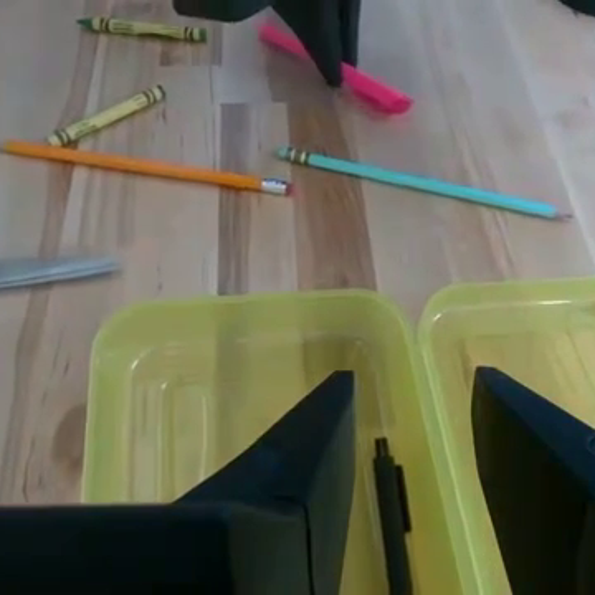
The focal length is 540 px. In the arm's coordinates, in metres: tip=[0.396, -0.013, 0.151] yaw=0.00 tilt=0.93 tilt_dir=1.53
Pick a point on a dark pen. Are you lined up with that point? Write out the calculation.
Dark pen: at (390, 495)
Spot straight below the gripper: (365, 523)
Error right in the picture ≈ 0.011 m
Error up in the picture ≈ 0.011 m
Picture right, in the arm's axes = (cos(yaw), sin(yaw)) = (cos(0.00), sin(0.00)) = (1.000, 0.000)
Picture up, in the arm's axes = (-sin(yaw), cos(yaw)) = (0.000, 1.000)
Move = error right · picture right + error up · picture up = 0.011 · (1.000, 0.000) + 0.011 · (0.000, 1.000) = (0.011, 0.011) m
Goal = tip + move = (0.396, -0.013) + (0.011, 0.011) = (0.407, -0.002) m
Distance to move = √(0.011² + 0.011²) = 0.016 m
Lined up (within 0.02 m)? 0.016 < 0.02, so yes
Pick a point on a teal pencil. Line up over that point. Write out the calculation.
Teal pencil: at (425, 184)
Spot straight below the gripper: (365, 523)
Error right in the picture ≈ 0.038 m
Error up in the picture ≈ 0.198 m
Picture right, in the arm's axes = (cos(yaw), sin(yaw)) = (cos(0.00), sin(0.00)) = (1.000, 0.000)
Picture up, in the arm's axes = (-sin(yaw), cos(yaw)) = (0.000, 1.000)
Move = error right · picture right + error up · picture up = 0.038 · (1.000, 0.000) + 0.198 · (0.000, 1.000) = (0.038, 0.198) m
Goal = tip + move = (0.396, -0.013) + (0.038, 0.198) = (0.434, 0.185) m
Distance to move = √(0.038² + 0.198²) = 0.202 m
Lined up before the move (within 0.02 m)? 0.202 ≥ 0.02, so no
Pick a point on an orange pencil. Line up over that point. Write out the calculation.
Orange pencil: at (144, 166)
Spot straight below the gripper: (365, 523)
Error right in the picture ≈ -0.135 m
Error up in the picture ≈ 0.198 m
Picture right, in the arm's axes = (cos(yaw), sin(yaw)) = (cos(0.00), sin(0.00)) = (1.000, 0.000)
Picture up, in the arm's axes = (-sin(yaw), cos(yaw)) = (0.000, 1.000)
Move = error right · picture right + error up · picture up = -0.135 · (1.000, 0.000) + 0.198 · (0.000, 1.000) = (-0.135, 0.198) m
Goal = tip + move = (0.396, -0.013) + (-0.135, 0.198) = (0.261, 0.185) m
Distance to move = √((-0.135)² + 0.198²) = 0.240 m
Lined up before the move (within 0.02 m)? 0.240 ≥ 0.02, so no
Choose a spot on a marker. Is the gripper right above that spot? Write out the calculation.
Marker: at (359, 81)
Spot straight below the gripper: (365, 523)
Error right in the picture ≈ -0.005 m
Error up in the picture ≈ 0.282 m
Picture right, in the arm's axes = (cos(yaw), sin(yaw)) = (cos(0.00), sin(0.00)) = (1.000, 0.000)
Picture up, in the arm's axes = (-sin(yaw), cos(yaw)) = (0.000, 1.000)
Move = error right · picture right + error up · picture up = -0.005 · (1.000, 0.000) + 0.282 · (0.000, 1.000) = (-0.005, 0.282) m
Goal = tip + move = (0.396, -0.013) + (-0.005, 0.282) = (0.391, 0.269) m
Distance to move = √((-0.005)² + 0.282²) = 0.282 m
Lined up (within 0.02 m)? 0.282 ≥ 0.02, so no
